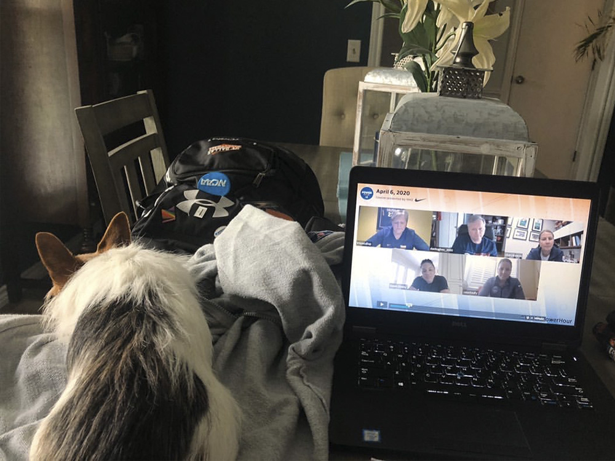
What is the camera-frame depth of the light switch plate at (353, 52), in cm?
324.8
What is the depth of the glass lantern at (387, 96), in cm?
136.7
